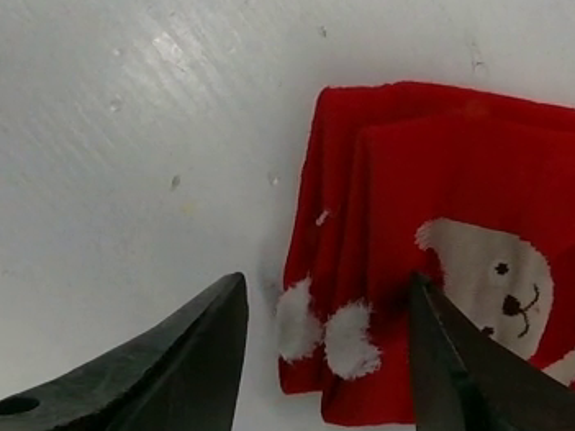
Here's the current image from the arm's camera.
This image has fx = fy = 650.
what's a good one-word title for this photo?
folded

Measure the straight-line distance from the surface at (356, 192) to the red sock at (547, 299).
Just about 53 millimetres.

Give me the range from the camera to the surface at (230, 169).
I'd estimate 155 millimetres.

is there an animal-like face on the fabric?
yes, there's a pale face with dark eyes and a nose on it.

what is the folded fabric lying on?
the red folded fabric is lying on a pale grey, scuffed surface.

